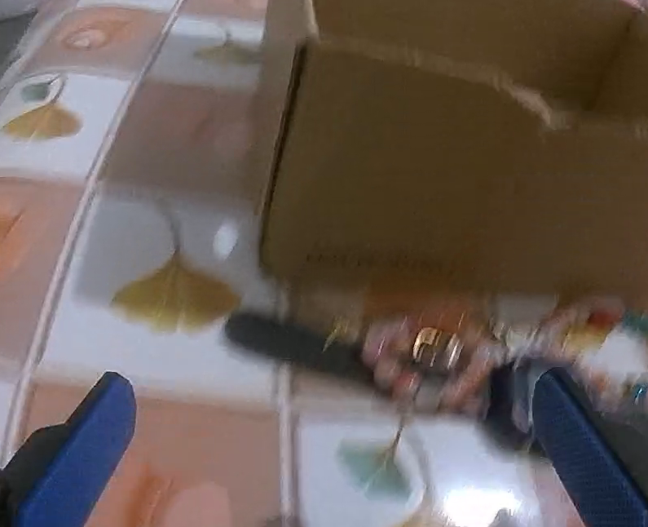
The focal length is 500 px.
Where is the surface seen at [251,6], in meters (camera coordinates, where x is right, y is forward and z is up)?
(-0.069, 0.421, 0.239)

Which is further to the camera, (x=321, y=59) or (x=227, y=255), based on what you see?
(x=227, y=255)

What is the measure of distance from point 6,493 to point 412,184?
0.17 metres

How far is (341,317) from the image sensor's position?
228 mm

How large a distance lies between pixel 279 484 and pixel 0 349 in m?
0.13

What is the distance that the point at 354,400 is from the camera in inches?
7.96

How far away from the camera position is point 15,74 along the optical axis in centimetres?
30.3

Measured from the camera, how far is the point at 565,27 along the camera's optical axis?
12.81 inches

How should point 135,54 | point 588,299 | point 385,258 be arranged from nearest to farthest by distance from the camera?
1. point 385,258
2. point 588,299
3. point 135,54

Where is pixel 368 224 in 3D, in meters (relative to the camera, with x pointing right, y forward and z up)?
(0.019, 0.210, 0.016)

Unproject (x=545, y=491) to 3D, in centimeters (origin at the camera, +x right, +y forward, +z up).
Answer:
(9.5, 18.7, -10.0)

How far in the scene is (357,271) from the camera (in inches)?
9.11

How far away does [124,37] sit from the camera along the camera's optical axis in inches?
13.86

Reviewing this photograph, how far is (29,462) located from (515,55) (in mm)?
391

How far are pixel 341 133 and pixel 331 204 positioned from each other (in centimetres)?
3.5

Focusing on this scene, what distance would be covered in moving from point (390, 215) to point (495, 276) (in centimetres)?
7.2

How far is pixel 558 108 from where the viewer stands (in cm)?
38.4

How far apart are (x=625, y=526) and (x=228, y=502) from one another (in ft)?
0.46

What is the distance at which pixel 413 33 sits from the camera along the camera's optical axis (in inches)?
13.03

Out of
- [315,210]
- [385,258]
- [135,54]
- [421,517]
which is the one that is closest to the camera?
[421,517]

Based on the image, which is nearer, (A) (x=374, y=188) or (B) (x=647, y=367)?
(A) (x=374, y=188)

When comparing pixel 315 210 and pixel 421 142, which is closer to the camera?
pixel 421 142

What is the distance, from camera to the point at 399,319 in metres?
0.23
